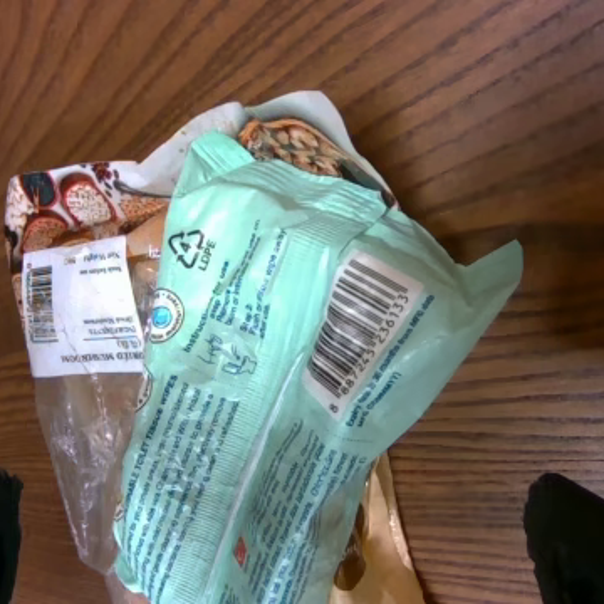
- Is the gripper going to be short of the mint-green packet seen at (292, 369) even after moving 0.48 in in the direction it points? Reply YES or NO.
= YES
- If the end effector should aim straight at the mint-green packet seen at (292, 369), what in-plane move is needed (inches)? Digits only. Use signs: + is right and down.
= 0.0, -0.4
